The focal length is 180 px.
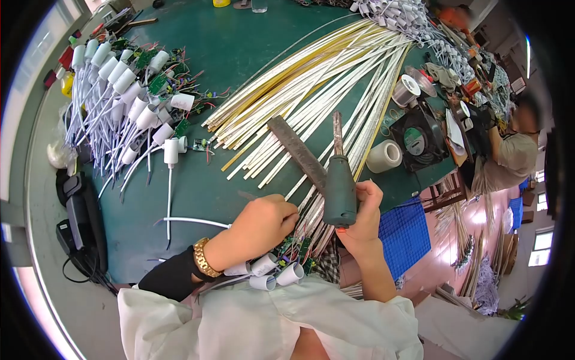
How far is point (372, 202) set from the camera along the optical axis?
0.757ft

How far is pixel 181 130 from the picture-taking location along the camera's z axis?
30.8 cm

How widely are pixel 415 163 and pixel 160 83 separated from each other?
1.791 ft

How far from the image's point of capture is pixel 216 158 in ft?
1.091

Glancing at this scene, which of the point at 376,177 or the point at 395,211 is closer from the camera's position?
the point at 376,177

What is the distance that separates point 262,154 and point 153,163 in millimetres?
230

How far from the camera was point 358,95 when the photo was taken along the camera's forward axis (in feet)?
1.281

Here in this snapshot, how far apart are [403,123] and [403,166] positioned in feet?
0.326

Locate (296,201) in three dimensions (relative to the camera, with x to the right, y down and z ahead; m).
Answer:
(0.032, 0.048, 0.324)

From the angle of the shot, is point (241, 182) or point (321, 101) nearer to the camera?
point (241, 182)

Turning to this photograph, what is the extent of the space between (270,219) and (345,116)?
0.918 feet

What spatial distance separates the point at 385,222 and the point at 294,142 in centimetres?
75.1

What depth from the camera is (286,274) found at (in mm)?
265

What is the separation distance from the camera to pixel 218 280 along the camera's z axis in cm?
29.0

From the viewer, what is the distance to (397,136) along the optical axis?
366mm

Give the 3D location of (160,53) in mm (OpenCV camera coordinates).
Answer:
(-237, -242, 252)

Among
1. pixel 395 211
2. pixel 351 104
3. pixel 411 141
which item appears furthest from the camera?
pixel 395 211

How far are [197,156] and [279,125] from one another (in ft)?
0.551

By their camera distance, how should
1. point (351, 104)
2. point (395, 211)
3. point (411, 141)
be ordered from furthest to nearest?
point (395, 211), point (351, 104), point (411, 141)

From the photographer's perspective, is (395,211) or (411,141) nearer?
(411,141)

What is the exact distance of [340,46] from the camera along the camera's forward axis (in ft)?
1.336

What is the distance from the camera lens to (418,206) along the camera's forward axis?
0.863 m

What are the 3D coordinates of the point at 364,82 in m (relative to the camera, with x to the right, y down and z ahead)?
(0.222, -0.238, 0.401)
